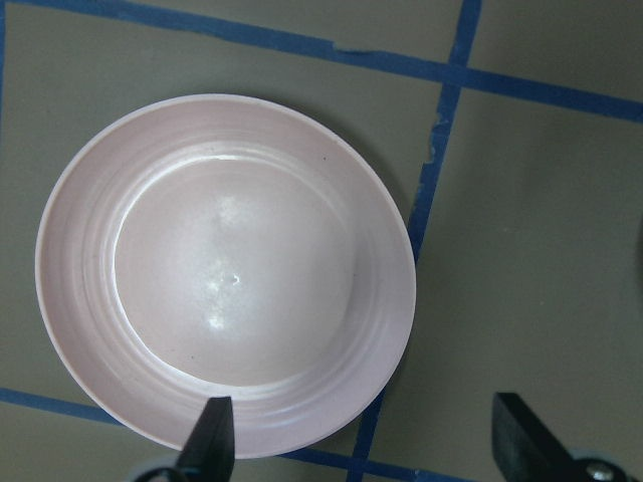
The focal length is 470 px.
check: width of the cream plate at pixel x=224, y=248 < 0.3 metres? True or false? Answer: true
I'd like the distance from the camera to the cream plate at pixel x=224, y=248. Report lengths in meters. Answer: 0.265 metres
